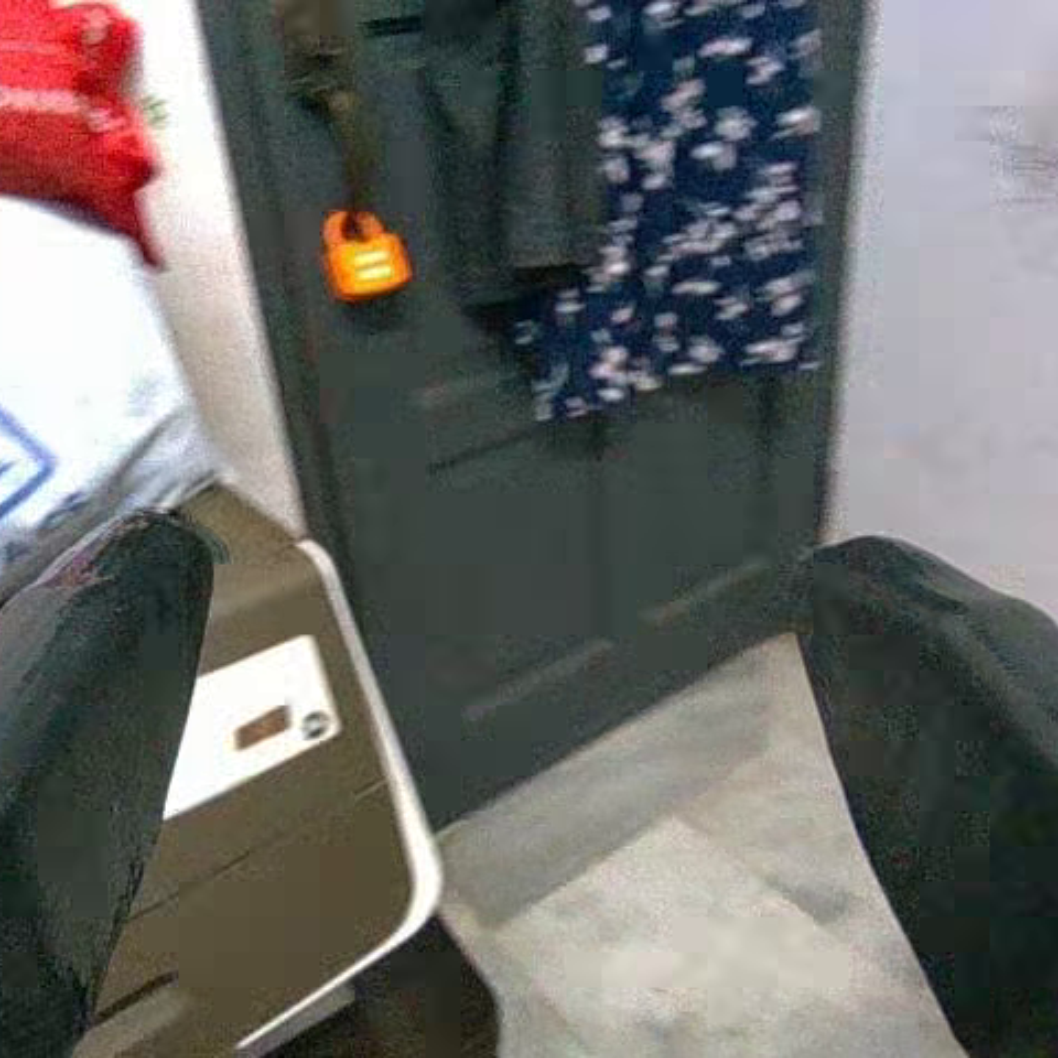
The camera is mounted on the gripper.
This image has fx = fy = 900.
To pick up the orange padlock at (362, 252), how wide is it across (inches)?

3.0

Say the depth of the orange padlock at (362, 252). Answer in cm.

80.4

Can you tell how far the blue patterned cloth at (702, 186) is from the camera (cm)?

95.5

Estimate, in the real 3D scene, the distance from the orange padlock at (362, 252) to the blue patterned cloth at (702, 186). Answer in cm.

40.0

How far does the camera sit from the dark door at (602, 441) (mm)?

1052

